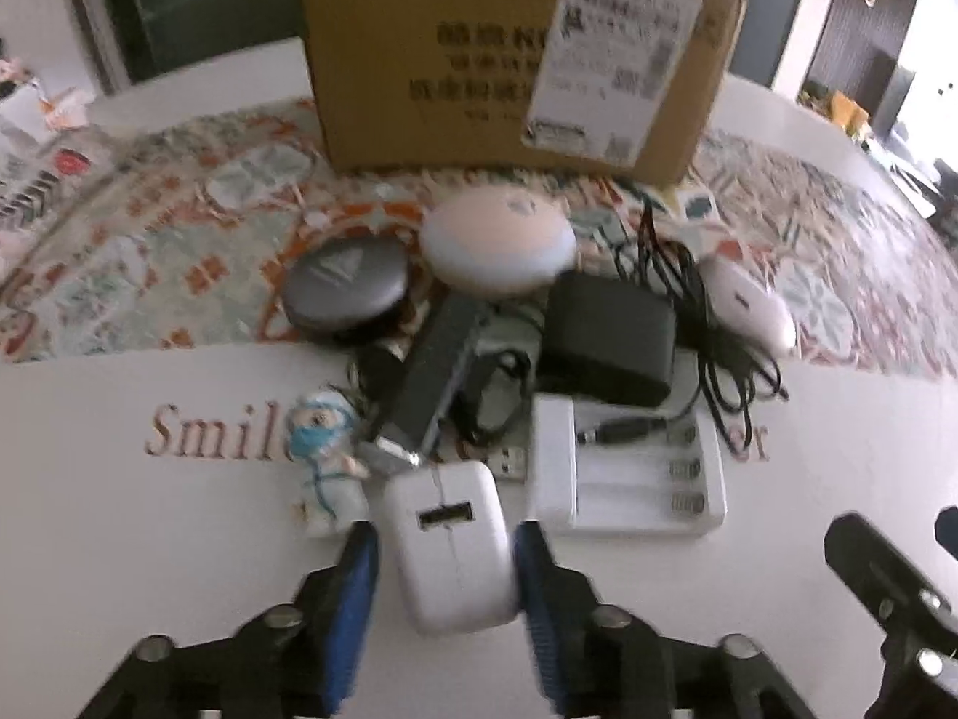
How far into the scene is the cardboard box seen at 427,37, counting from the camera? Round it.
16 centimeters.
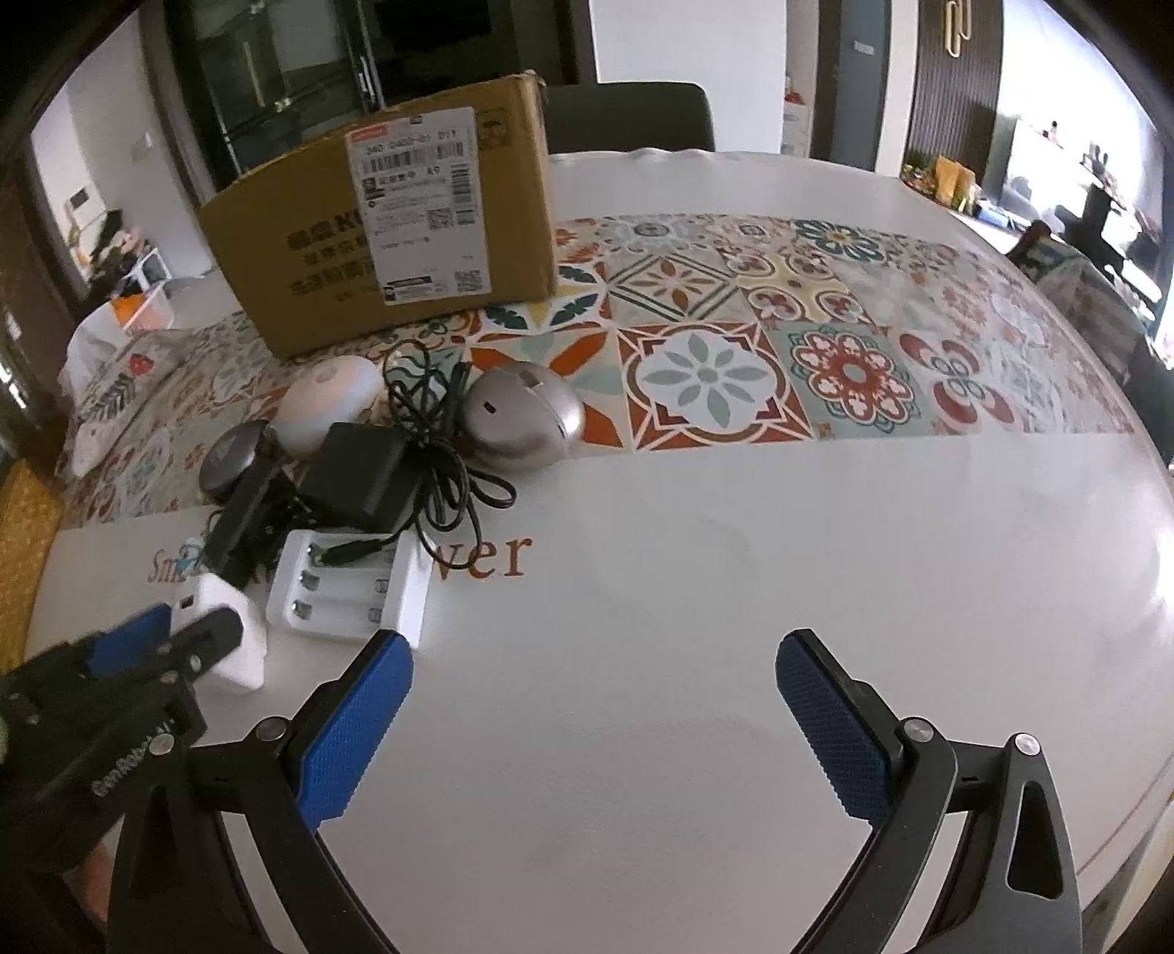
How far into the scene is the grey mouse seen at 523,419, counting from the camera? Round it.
18 centimeters.
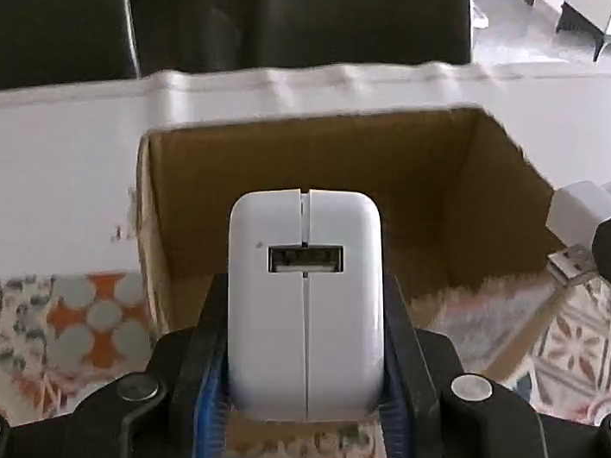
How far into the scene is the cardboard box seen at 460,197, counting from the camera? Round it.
39 centimeters.
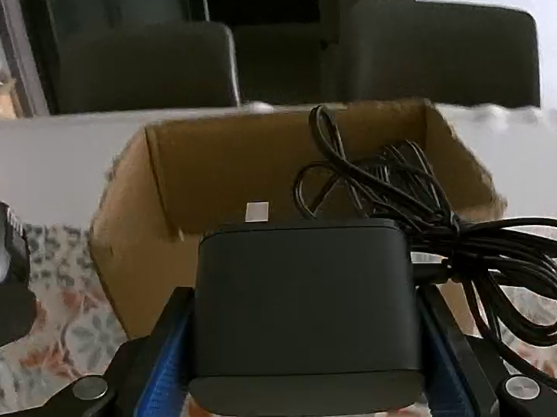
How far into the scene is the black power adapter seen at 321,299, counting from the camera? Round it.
10 centimeters.
